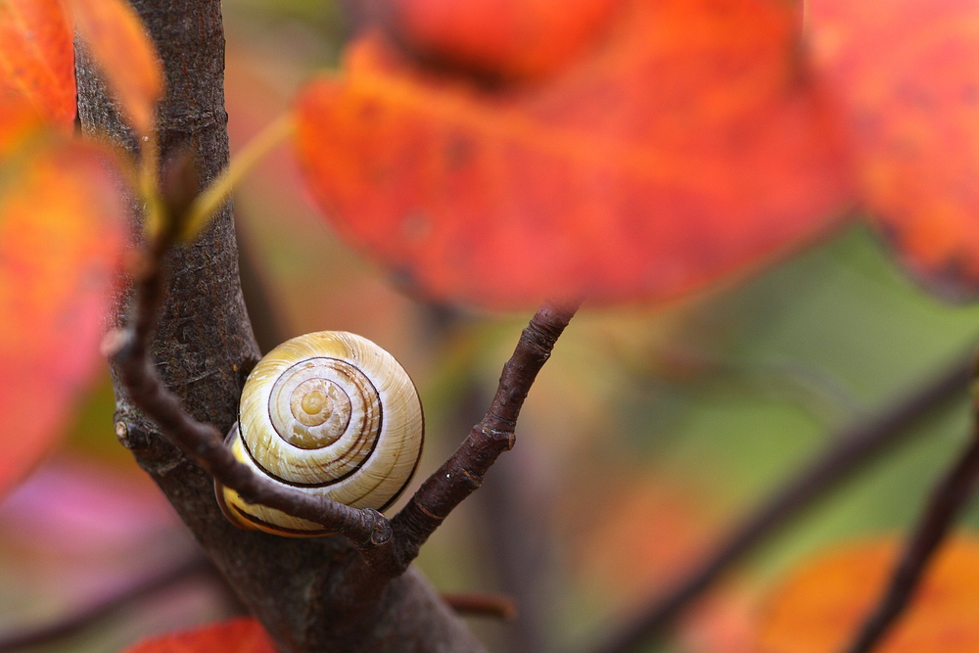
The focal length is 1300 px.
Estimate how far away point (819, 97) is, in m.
0.115
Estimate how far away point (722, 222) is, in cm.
11.4
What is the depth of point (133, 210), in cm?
10.3
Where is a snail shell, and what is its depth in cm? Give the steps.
Position in the image: (326, 427)
Edge pixels: (224, 513), (398, 364)
Size in pixels = sqrt((398 - 224)^2 + (513 - 364)^2) = 229 px
True size ≈ 2.1 cm
Distance = focal length * true size / size in pixels = 1300 * 2.1 / 229 = 11.9 cm
